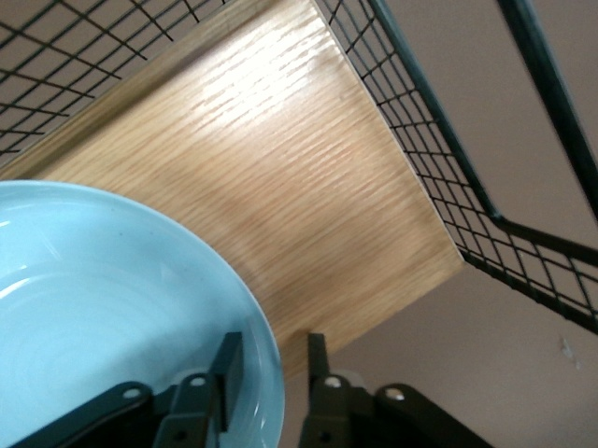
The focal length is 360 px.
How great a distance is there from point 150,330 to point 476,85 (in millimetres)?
315

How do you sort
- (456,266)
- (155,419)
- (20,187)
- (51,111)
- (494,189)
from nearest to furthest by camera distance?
(155,419)
(20,187)
(456,266)
(51,111)
(494,189)

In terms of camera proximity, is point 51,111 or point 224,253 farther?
point 51,111

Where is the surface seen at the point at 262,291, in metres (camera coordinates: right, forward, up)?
(-0.018, 0.165, -0.030)

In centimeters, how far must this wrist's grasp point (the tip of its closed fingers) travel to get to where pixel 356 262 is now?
5.6

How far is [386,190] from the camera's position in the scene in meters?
0.159

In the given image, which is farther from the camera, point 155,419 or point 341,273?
point 341,273

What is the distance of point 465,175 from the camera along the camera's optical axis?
0.123 m

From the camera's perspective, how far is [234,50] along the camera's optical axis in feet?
0.469

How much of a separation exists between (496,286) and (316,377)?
0.970ft

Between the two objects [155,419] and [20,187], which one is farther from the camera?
[20,187]

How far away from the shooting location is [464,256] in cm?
18.2

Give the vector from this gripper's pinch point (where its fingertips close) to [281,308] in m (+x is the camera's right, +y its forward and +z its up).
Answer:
(0.002, 0.004, 0.021)

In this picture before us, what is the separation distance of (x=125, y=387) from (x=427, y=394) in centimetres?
34.2

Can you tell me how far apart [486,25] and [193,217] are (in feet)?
0.981

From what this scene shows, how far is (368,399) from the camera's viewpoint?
4.54 inches

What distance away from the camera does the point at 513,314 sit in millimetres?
360

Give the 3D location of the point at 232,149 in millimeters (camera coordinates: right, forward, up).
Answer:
(-29, 151, 32)

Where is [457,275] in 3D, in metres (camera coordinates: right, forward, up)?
(0.150, 0.347, -0.049)

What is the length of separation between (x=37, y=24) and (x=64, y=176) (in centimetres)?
21.4

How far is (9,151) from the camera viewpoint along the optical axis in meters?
0.294

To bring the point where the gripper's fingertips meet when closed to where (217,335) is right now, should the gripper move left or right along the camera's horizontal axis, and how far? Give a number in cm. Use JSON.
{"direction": "left", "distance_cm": 2.6}

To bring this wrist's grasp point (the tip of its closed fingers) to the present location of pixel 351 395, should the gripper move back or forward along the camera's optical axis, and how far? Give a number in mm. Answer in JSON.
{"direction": "back", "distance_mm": 49}

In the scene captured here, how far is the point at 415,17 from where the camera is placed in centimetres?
29.6

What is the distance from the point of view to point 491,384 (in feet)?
1.229

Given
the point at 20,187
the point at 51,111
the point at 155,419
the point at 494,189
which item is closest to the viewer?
the point at 155,419

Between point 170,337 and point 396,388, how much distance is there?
99 mm
